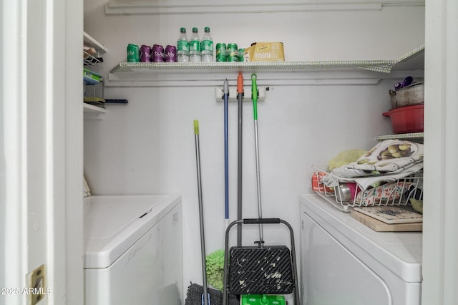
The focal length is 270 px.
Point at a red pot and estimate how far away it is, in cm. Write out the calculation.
Position in the image: (406, 119)
Endpoints: (383, 115), (422, 118)
Apparent span = sqrt((422 - 383)**2 + (118 - 115)**2) = 39 px
Physical span ~ 18.6 cm
Depth = focal length * physical span / apparent span = 270 * 18.6 / 39 = 128.8 cm
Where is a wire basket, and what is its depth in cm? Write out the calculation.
Position in the image: (368, 190)
Endpoints: (313, 187), (421, 191)
Apparent span = sqrt((421 - 313)**2 + (191 - 187)**2) = 108 px
Physical span ~ 44.0 cm
Depth = focal length * physical span / apparent span = 270 * 44.0 / 108 = 110.0 cm
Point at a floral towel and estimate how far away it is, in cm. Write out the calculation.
Position in the image: (383, 160)
Endpoints: (332, 174), (422, 149)
Apparent span = sqrt((422 - 332)**2 + (174 - 149)**2) = 93 px
Physical span ~ 38.2 cm
Depth = focal length * physical span / apparent span = 270 * 38.2 / 93 = 110.9 cm
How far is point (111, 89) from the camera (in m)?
1.562
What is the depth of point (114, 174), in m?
1.577
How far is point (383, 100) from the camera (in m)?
1.558
